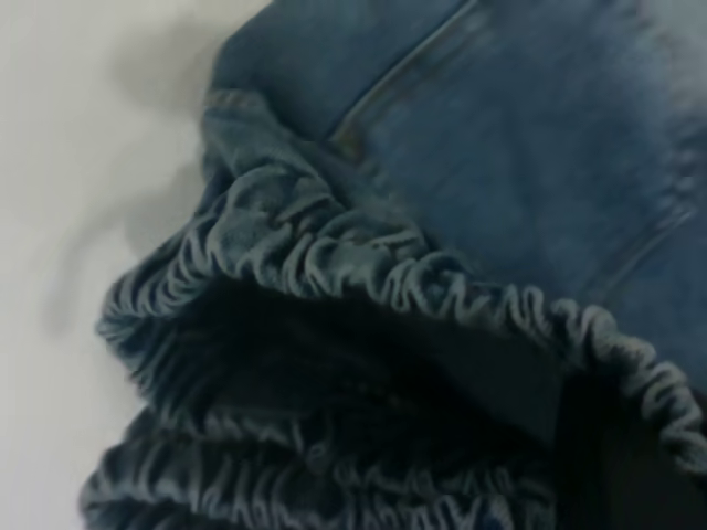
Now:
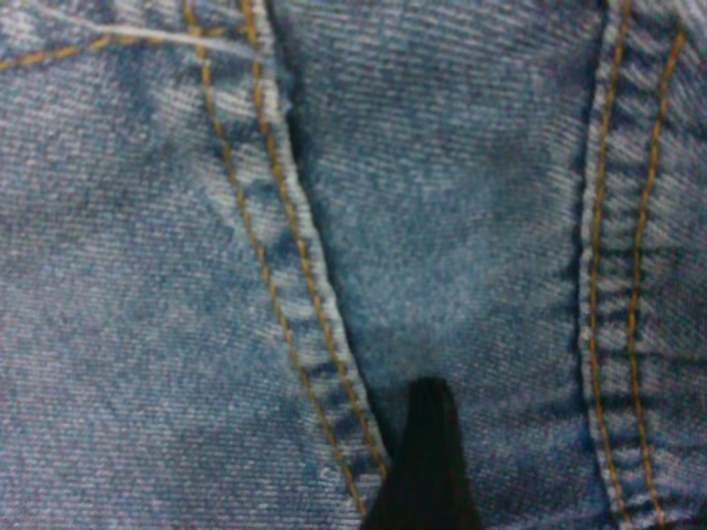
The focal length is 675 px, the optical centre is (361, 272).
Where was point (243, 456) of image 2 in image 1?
out of view
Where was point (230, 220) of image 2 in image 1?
out of view
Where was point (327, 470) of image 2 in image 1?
out of view
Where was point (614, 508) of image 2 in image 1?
out of view
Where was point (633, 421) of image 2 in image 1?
out of view
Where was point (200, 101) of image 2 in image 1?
out of view
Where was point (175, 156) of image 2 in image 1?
out of view
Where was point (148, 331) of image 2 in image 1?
out of view
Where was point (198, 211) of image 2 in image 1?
out of view
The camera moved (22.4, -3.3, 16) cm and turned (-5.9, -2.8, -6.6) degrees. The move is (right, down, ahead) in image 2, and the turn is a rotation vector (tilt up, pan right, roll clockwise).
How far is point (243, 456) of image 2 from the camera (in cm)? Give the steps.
In image 1: out of view, so can't triangulate
Depth by eye ~ 12.1 cm
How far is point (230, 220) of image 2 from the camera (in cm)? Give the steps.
In image 1: out of view, so can't triangulate
Depth by eye ~ 11.1 cm
